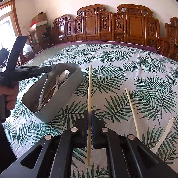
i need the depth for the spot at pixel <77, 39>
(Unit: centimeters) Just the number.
135.4

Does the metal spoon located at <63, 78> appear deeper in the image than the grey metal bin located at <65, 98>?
Yes

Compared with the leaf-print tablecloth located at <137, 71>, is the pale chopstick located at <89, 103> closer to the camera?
Yes

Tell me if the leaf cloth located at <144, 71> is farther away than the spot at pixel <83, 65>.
No

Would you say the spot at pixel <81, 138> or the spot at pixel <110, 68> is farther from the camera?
spot at pixel <110, 68>

